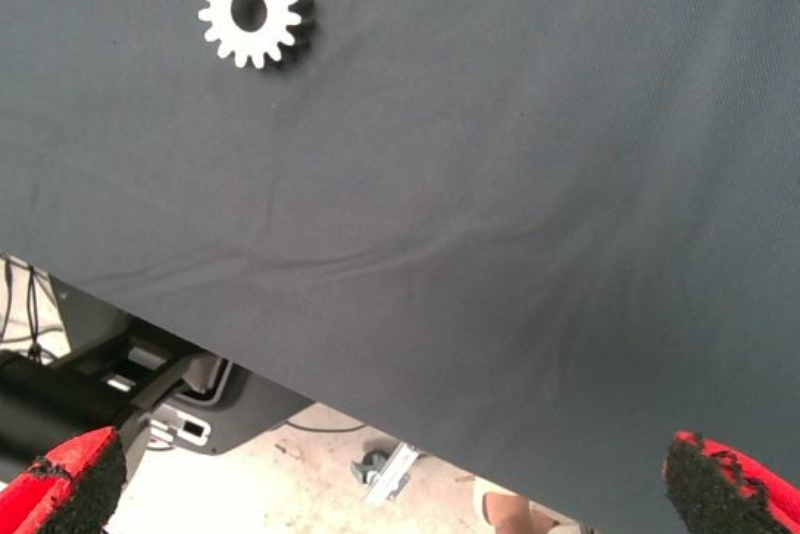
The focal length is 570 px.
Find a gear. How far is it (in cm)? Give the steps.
Location: (256, 19)
Endpoints: (200, 11), (303, 11)
Apparent size = 303 - 200 = 103 px
Actual size: about 4.0 cm
Depth = focal length * actual size / apparent size = 570 * 4.0 / 103 = 22.1 cm
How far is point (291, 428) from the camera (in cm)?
175.5
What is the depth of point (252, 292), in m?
0.297
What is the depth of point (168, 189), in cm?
27.9
